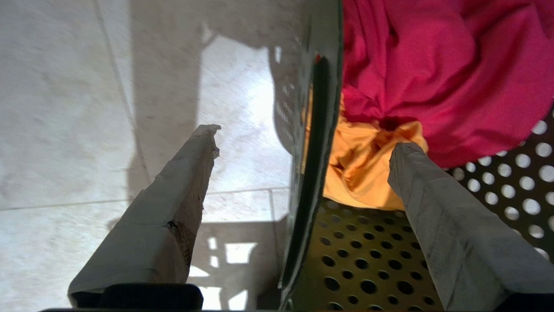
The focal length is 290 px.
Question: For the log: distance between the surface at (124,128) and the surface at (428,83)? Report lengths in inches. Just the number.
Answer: 17.9

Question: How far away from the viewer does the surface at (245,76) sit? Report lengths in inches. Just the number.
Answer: 18.1

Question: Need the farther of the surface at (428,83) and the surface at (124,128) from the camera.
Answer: surface at (124,128)

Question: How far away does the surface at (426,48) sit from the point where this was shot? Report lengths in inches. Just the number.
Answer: 10.6

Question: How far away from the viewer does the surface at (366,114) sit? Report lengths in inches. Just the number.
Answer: 13.0

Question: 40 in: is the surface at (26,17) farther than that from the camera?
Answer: No

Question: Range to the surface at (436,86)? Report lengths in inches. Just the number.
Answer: 11.2

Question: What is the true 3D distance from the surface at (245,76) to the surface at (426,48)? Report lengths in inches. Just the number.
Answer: 10.7

